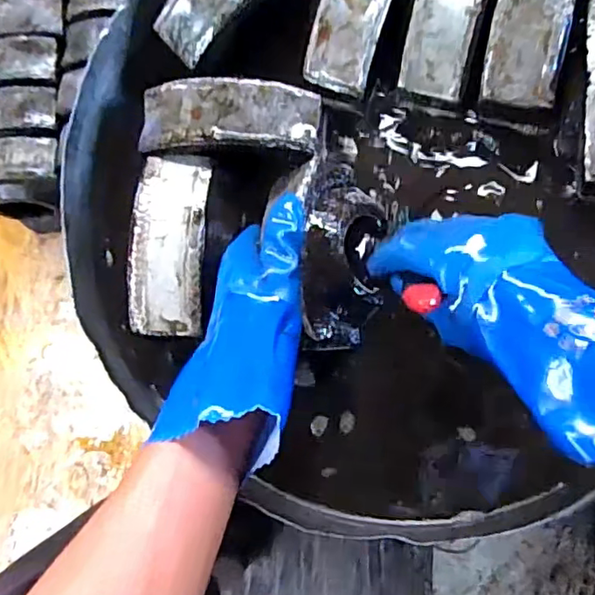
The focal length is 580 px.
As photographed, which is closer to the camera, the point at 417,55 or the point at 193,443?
the point at 193,443

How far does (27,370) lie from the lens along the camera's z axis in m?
0.993

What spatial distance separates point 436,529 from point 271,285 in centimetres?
23.4

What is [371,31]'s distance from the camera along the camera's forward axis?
1.613ft

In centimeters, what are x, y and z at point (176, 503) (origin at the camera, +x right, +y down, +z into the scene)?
(-6.9, 12.1, 34.7)

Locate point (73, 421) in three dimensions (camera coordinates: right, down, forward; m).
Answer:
(-0.341, 0.195, 0.950)

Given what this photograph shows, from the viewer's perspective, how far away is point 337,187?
509mm

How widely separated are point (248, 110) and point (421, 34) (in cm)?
15.8

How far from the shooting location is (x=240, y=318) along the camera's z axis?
419 mm

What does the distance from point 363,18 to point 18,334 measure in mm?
780

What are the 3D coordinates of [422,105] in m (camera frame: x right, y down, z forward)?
(0.115, -0.174, 0.518)

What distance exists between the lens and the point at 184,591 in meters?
0.333

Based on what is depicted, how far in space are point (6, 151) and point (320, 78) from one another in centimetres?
51.9

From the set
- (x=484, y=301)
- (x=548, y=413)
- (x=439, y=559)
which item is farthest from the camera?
(x=439, y=559)

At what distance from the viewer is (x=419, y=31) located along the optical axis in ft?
1.574

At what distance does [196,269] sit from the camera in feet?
1.605

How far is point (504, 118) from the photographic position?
1.655 ft

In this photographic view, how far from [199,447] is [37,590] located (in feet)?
0.359

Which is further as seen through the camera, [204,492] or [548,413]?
[204,492]

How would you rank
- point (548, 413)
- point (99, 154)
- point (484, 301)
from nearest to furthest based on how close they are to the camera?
point (548, 413)
point (484, 301)
point (99, 154)

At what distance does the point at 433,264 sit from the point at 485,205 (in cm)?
14.6

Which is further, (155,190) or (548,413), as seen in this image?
(155,190)

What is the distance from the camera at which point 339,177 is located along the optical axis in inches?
20.25
